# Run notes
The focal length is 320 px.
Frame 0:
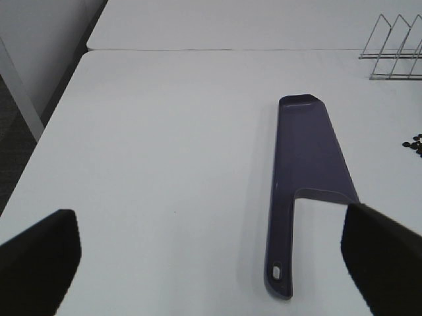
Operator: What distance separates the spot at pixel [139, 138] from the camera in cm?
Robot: 52.3
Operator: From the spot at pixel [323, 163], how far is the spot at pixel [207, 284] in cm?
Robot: 24.3
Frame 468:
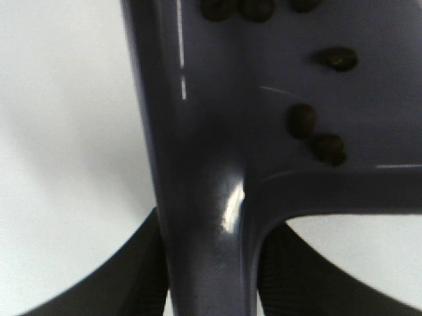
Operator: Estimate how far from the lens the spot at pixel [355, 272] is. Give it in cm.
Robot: 16.2
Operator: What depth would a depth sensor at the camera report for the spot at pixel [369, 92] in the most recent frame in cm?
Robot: 12.8
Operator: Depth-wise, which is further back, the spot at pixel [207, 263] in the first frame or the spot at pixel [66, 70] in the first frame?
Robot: spot at pixel [66, 70] in the first frame
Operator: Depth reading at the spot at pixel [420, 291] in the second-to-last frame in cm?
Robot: 8.2
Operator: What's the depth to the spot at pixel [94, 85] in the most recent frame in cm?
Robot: 13.1
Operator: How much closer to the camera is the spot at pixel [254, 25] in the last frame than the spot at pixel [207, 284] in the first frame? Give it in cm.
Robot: 24.3
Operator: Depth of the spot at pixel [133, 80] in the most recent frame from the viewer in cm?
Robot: 12.9
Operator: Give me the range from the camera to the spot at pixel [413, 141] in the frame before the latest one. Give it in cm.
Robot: 52.9
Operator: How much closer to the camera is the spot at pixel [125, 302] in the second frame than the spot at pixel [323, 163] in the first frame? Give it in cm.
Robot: 41.9
